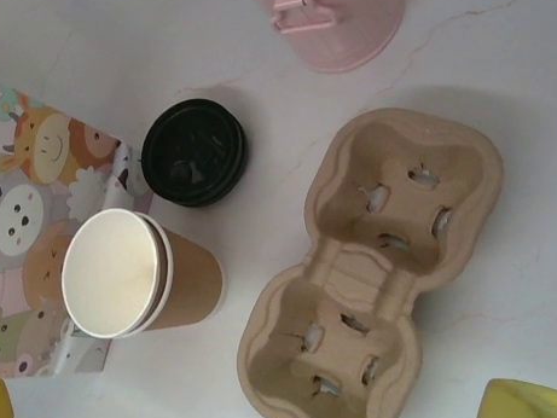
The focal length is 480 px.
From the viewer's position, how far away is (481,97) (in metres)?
0.334

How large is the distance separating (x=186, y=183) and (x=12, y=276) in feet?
0.506

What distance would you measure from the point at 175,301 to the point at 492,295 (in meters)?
0.201

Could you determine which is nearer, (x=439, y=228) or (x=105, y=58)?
(x=439, y=228)

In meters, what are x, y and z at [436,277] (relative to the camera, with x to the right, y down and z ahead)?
(0.087, 0.038, 0.270)

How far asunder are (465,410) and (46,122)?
1.089 feet

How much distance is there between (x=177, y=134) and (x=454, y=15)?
23.2 cm

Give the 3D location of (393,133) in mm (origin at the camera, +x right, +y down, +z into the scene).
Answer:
(72, -47, 309)

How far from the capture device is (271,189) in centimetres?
38.9

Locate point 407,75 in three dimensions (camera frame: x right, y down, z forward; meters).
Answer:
(0.094, -0.097, 0.361)

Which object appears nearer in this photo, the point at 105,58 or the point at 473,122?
the point at 473,122

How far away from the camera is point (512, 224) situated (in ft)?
1.006

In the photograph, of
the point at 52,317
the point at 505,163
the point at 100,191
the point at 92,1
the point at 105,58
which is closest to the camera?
the point at 505,163

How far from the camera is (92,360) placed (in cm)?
40.1

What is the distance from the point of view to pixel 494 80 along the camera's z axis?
0.333 metres

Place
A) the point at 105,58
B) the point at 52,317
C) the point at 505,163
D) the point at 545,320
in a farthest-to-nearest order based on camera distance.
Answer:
1. the point at 105,58
2. the point at 52,317
3. the point at 505,163
4. the point at 545,320

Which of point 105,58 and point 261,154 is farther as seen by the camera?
point 105,58

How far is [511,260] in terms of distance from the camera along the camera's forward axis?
30.2cm

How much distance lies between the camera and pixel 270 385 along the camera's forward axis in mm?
308

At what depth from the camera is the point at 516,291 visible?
29.6 centimetres

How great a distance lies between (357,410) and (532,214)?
6.45 inches

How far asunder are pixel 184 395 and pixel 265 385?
107 mm

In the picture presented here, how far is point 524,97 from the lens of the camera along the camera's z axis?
1.057ft
